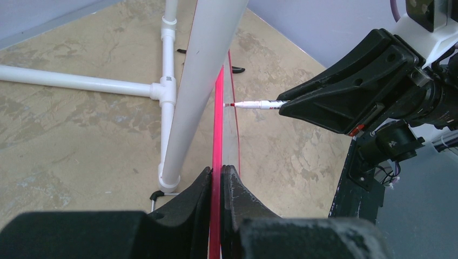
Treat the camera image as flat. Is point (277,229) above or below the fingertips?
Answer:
below
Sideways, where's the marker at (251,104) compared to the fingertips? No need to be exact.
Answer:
3 cm right
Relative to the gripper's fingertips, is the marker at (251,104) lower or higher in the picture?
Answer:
higher
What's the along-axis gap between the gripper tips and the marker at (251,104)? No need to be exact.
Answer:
11 cm
